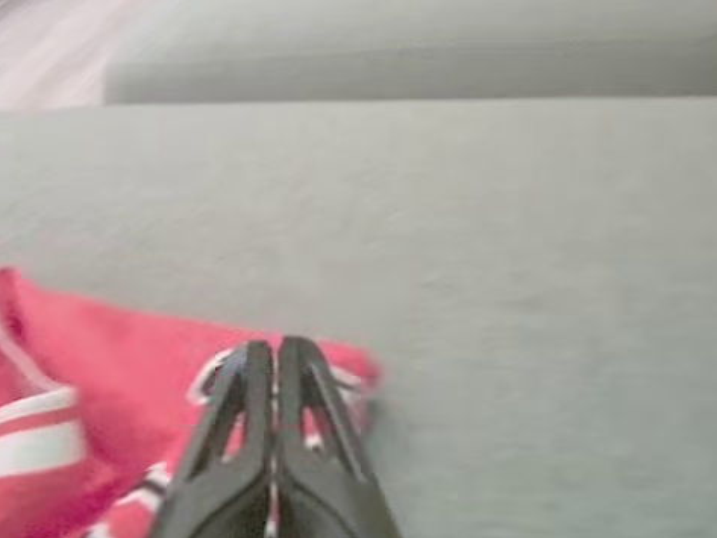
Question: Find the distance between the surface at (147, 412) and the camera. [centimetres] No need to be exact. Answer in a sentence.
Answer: From the lens, the surface at (147, 412) is about 20 centimetres away.

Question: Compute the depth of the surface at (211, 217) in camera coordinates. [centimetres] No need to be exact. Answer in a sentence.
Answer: The surface at (211, 217) sits 33 centimetres from the camera.

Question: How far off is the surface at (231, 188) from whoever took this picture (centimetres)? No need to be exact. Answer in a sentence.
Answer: Along the camera's viewing axis, the surface at (231, 188) is 35 centimetres out.

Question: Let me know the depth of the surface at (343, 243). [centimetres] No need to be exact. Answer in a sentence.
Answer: Along the camera's viewing axis, the surface at (343, 243) is 31 centimetres out.

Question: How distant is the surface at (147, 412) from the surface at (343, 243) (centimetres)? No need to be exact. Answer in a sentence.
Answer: The actual distance between the surface at (343, 243) and the surface at (147, 412) is close to 13 centimetres.

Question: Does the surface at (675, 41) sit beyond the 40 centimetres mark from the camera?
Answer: Yes

